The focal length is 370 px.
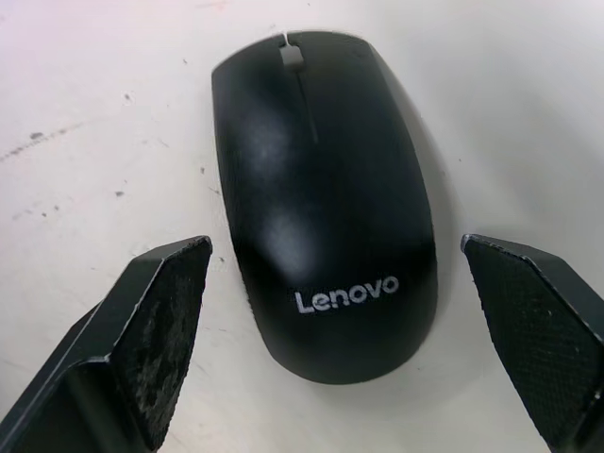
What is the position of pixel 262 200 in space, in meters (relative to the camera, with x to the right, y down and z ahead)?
(-0.010, -0.005, 0.100)

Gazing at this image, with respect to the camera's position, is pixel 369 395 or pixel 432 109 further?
pixel 432 109

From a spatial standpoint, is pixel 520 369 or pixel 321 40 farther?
pixel 321 40

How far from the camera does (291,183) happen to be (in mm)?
98

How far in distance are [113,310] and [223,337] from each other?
52 millimetres

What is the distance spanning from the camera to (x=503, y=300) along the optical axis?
8.2 centimetres

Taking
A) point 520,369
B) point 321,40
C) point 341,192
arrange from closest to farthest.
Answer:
point 520,369
point 341,192
point 321,40

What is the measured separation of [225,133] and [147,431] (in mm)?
80

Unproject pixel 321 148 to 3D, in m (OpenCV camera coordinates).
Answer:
(0.005, -0.019, 0.100)

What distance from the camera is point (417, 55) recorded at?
0.423 ft

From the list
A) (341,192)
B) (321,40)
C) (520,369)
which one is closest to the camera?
(520,369)

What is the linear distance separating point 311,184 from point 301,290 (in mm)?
27

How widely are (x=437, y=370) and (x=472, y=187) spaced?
56 mm

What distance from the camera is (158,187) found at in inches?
4.85

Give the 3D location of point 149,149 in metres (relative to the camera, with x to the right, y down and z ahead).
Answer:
(-0.052, -0.024, 0.127)

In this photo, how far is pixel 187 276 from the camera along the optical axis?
87 mm

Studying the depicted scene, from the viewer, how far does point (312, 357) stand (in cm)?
9.4

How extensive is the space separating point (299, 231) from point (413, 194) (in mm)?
33

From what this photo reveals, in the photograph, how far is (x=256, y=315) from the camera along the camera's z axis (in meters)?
0.10

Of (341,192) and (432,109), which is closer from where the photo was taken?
(341,192)

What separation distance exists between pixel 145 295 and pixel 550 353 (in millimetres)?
73

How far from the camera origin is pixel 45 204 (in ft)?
0.41

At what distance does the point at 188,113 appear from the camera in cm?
12.9
